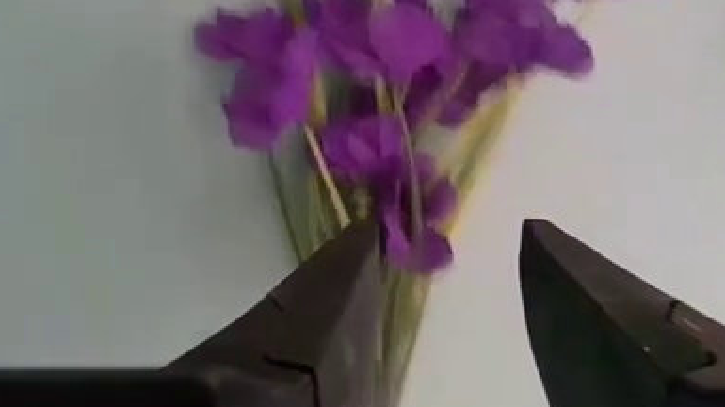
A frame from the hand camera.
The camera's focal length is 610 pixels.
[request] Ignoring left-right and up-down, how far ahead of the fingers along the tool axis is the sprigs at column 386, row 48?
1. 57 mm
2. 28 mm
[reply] 1
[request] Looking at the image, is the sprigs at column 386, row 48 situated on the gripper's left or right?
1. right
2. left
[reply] 2
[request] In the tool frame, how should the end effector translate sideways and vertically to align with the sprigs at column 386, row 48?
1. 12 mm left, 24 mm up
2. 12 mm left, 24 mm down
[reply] 1
